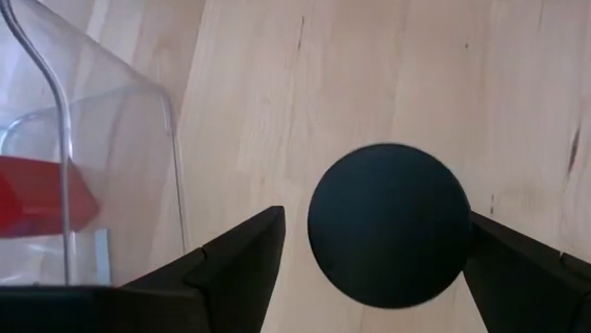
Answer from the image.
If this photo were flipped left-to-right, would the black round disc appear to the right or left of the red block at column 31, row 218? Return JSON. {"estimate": "left"}
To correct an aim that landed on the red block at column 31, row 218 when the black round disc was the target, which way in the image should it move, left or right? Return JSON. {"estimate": "right"}
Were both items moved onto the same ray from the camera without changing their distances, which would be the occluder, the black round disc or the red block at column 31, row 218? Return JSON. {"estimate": "the black round disc"}
